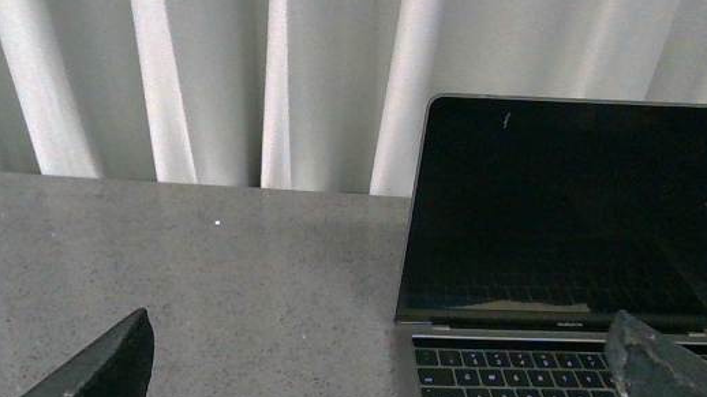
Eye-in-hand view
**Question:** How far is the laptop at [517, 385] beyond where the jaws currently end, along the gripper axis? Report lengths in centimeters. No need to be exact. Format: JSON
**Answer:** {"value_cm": 21}

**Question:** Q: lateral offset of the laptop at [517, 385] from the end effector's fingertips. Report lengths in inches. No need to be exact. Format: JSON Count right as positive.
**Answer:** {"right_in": 5}

